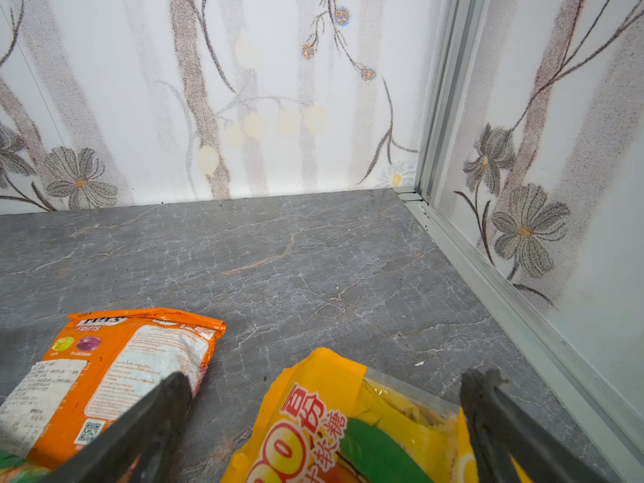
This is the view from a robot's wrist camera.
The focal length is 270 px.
The planar move that aligns the end effector with the yellow-orange packet at 302,435 is 0.9 cm to the left and 5.8 cm down.
In the pointing direction, the distance still to close between the jaws and the yellow-orange packet at 302,435 is 1.7 cm.
